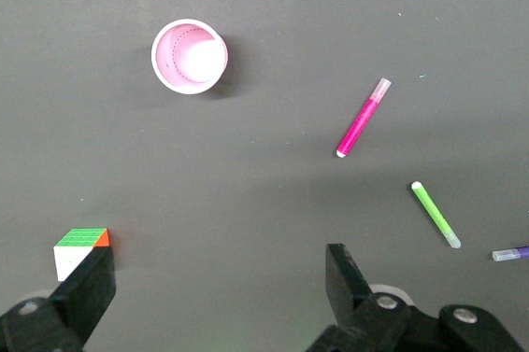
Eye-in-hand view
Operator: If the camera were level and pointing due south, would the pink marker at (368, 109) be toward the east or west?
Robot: west
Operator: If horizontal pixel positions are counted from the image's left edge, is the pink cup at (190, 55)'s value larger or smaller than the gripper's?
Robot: smaller
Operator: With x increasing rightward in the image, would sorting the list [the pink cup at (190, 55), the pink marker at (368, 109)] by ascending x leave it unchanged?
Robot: yes
